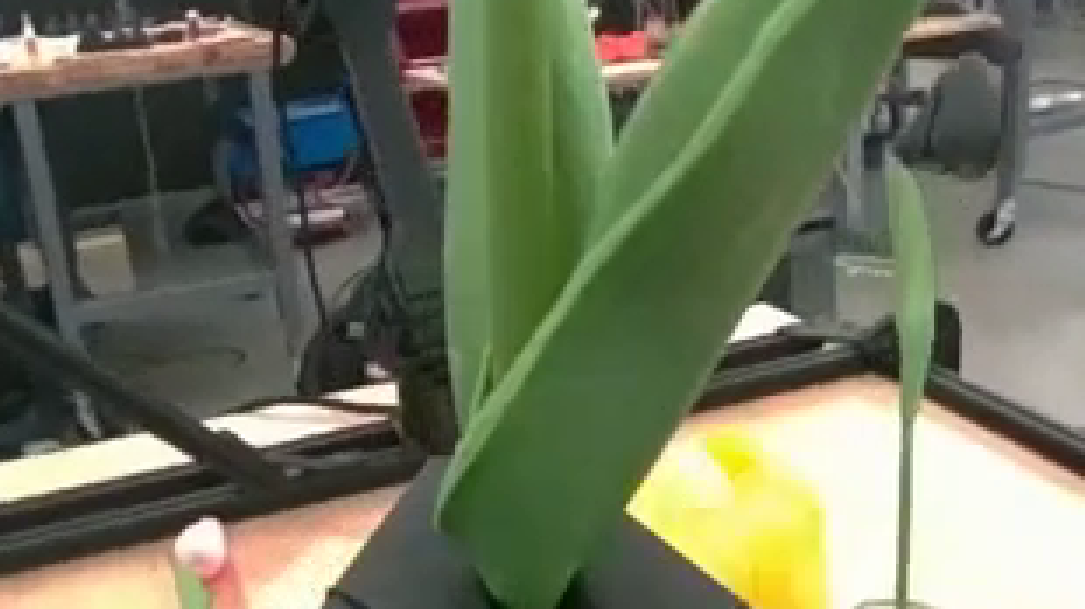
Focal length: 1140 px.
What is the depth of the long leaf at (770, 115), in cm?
7.7
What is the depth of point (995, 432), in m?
0.80
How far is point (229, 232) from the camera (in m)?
3.68
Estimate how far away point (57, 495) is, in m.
0.82
